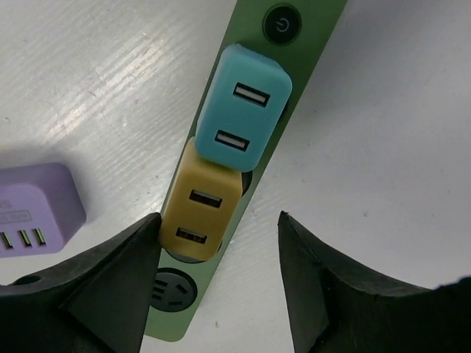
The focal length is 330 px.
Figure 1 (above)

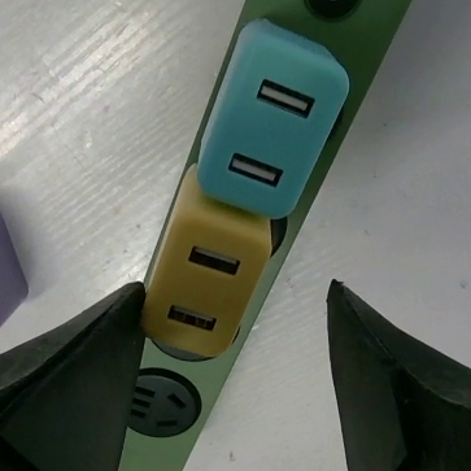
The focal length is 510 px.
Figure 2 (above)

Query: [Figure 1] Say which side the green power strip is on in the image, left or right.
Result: right
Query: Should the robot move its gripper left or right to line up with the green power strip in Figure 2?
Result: right
